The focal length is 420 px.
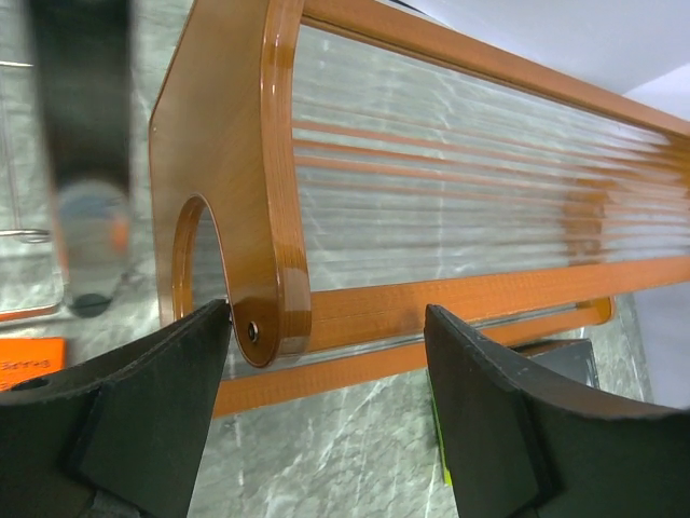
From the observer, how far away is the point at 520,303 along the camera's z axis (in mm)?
199

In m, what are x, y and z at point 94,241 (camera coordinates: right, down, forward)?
(-0.148, -0.012, 0.249)

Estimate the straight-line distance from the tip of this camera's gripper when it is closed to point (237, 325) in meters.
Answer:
0.03

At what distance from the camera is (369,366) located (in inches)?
12.30

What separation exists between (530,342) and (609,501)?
1.332 feet

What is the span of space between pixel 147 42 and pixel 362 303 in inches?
10.03

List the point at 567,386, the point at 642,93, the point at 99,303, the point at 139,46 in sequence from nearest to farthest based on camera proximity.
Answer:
the point at 567,386
the point at 99,303
the point at 139,46
the point at 642,93

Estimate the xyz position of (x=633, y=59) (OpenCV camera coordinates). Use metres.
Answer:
(0.401, -0.279, 0.577)

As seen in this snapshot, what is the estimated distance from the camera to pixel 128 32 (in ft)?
0.92

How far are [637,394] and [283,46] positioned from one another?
0.66 metres

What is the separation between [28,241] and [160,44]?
15.8 cm

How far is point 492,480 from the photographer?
3.23 inches

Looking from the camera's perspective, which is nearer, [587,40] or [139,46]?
[139,46]

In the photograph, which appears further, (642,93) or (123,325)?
(642,93)

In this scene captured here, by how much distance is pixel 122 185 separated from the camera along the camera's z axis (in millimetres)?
262

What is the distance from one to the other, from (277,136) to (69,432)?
0.09m

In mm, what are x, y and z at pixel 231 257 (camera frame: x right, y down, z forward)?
(-38, -1, 144)

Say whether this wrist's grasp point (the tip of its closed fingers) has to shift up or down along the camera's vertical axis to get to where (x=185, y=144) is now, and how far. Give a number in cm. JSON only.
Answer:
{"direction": "up", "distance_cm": 7.0}

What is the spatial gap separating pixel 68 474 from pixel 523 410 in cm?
7.2

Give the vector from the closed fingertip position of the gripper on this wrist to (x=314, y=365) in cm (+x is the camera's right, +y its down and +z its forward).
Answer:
(-1.4, 5.2, 13.7)

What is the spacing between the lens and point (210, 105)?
0.16 meters

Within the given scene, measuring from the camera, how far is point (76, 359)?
0.23m

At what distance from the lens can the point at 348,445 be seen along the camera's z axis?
318 millimetres

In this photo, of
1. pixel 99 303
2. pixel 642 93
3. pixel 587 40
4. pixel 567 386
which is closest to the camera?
pixel 567 386

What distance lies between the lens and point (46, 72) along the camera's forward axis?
250 millimetres

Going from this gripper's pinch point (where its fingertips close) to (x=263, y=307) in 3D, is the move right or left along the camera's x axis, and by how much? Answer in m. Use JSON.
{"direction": "left", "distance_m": 0.018}

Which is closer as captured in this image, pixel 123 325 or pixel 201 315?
pixel 201 315
